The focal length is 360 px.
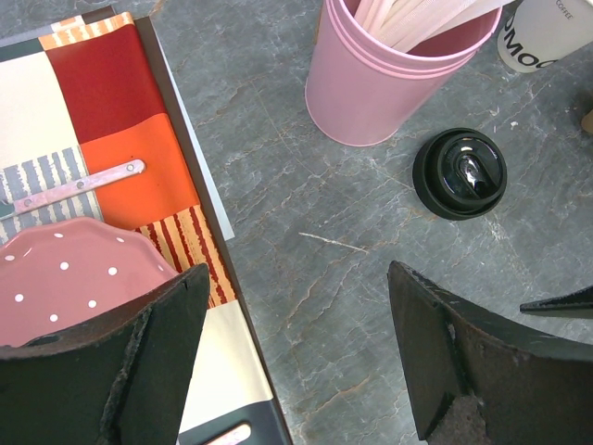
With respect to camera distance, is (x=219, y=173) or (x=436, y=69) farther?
(x=219, y=173)

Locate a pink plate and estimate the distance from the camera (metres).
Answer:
(74, 278), 0.313 metres

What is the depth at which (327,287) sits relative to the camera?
0.34 m

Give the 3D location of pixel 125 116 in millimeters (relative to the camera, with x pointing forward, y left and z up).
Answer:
(337, 165, 100)

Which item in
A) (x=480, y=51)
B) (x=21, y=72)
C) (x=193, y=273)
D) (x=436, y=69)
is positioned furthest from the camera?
(x=480, y=51)

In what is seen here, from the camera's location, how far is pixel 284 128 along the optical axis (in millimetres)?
357

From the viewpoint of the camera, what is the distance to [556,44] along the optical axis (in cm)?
33.5

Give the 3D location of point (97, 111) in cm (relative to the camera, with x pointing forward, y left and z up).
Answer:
(33.6, 19.1, 10.5)

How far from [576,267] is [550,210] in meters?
0.06

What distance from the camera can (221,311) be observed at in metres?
0.33

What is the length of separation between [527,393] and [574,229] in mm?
402

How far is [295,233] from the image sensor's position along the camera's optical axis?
1.137ft

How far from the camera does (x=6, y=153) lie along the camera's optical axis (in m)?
0.33

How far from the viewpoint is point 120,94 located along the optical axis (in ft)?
1.11

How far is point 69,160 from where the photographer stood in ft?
1.09

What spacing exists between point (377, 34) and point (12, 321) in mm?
380

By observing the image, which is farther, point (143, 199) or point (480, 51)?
point (480, 51)

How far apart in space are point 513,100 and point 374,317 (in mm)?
274
